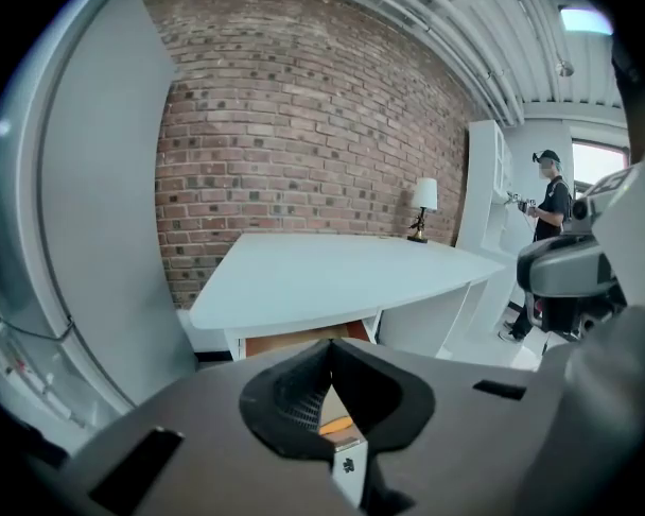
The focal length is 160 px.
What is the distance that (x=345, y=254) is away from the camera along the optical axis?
0.511 metres

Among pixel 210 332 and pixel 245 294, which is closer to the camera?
pixel 245 294

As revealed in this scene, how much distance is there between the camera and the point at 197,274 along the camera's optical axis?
67.5cm

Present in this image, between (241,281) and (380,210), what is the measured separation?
2.917 feet

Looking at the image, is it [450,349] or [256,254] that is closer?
[256,254]

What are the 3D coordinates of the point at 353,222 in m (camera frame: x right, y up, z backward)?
(0.178, 0.204, -0.890)

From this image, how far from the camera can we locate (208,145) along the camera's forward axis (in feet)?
1.716

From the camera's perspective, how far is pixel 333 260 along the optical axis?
43.8cm

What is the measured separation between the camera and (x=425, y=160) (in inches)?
36.93

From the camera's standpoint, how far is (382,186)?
880mm

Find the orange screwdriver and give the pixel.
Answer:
(335, 424)

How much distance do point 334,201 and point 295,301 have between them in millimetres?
685

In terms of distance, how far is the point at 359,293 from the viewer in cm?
27.6

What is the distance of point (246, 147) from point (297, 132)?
0.242m

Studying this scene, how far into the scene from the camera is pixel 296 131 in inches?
24.82

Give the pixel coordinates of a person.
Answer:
[548,202]

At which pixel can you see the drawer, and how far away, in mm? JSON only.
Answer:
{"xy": [295, 338], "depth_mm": 423}

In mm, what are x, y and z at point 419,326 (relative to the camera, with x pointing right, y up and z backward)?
(548, -388, -777)

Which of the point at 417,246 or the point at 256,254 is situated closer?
the point at 256,254

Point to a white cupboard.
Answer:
(485, 182)

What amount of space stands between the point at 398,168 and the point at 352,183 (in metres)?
0.361
